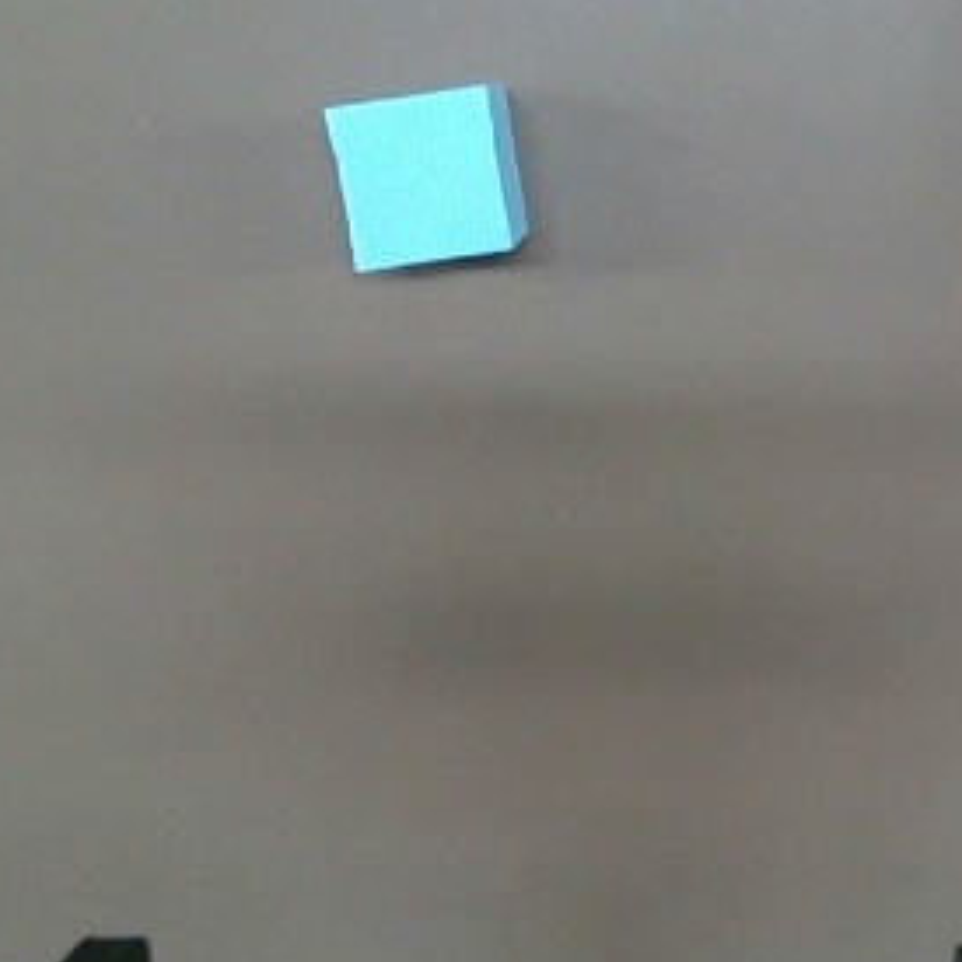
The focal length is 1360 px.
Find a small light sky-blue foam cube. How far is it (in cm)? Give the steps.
Position in the image: (428, 162)
Edge pixels: (343, 191), (516, 164)
Size in the image = √((516 - 343)² + (191 - 164)²) = 175 px
Real size ≈ 6.5 cm
Depth = focal length · real size / size in the image = 1360 · 6.5 / 175 = 50.5 cm
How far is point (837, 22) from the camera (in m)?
0.530
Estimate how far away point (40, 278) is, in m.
0.561
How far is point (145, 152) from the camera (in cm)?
54.6
